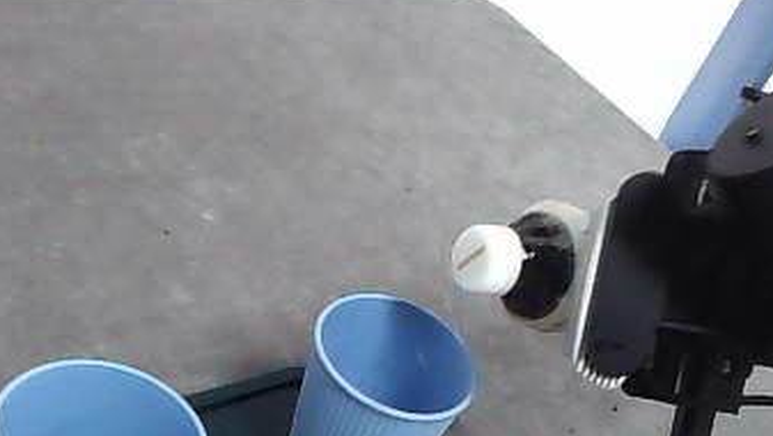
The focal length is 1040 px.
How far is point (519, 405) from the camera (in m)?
0.679
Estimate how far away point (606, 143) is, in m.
1.006
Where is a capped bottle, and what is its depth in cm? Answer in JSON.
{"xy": [496, 258], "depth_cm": 43.6}
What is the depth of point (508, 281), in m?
0.444
